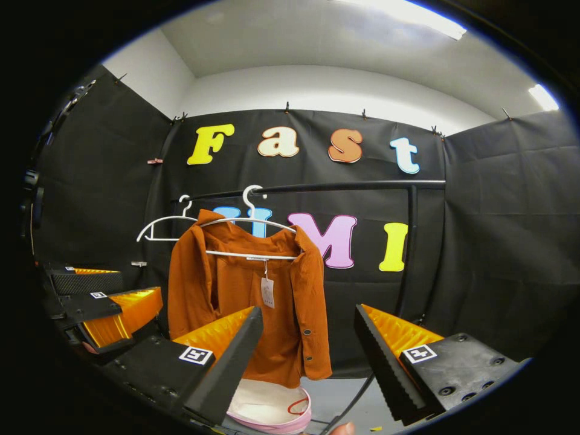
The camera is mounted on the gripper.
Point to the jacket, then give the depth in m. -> 247,301, 0.473 m
